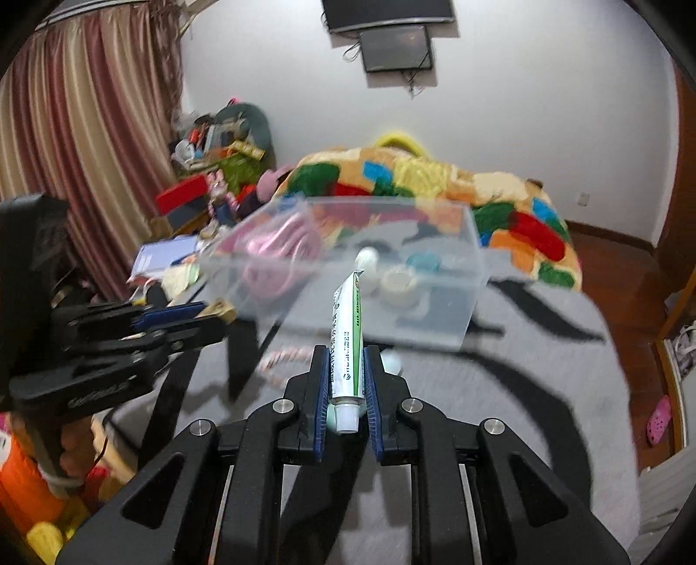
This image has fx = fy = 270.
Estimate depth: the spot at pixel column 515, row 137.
about 1.159 m

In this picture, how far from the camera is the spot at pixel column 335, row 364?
about 0.110 m

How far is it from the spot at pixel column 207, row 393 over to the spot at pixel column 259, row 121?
about 1.864 m

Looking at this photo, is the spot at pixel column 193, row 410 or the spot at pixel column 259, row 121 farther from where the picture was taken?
the spot at pixel column 259, row 121

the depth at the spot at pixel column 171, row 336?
about 0.126 m

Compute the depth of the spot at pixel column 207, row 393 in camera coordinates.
about 0.202 m

